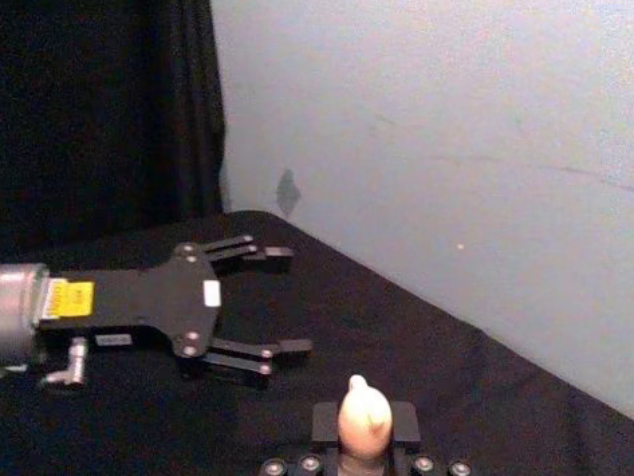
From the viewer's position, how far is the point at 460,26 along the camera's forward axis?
1.514 ft

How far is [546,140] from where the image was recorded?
0.415 meters

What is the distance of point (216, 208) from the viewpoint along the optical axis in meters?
0.976

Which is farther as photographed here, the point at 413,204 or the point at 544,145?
the point at 413,204

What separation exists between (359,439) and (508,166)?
0.362 metres

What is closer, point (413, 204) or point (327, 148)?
point (413, 204)

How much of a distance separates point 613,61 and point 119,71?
0.726 m

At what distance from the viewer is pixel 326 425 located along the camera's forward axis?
0.146m

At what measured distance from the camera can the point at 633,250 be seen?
0.373m

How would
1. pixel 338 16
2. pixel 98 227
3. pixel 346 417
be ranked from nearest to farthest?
pixel 346 417, pixel 338 16, pixel 98 227

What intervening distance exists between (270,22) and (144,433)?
0.551m

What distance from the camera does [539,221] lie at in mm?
435

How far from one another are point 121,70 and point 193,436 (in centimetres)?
65.7

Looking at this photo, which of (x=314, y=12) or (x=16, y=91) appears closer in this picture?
(x=314, y=12)

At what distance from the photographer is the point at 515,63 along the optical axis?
0.424 meters

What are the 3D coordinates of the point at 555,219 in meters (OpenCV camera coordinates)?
(0.195, -0.015, 0.422)

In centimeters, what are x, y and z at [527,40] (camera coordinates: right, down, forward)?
(16.6, -15.5, 41.1)

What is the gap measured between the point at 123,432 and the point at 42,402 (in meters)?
0.082

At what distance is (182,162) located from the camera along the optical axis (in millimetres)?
904

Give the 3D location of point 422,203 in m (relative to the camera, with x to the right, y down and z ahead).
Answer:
(0.111, -0.036, 0.551)

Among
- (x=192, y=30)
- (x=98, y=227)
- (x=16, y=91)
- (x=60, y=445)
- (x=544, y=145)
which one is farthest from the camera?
(x=98, y=227)

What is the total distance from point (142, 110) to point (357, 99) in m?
0.440

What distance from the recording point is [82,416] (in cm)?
40.5
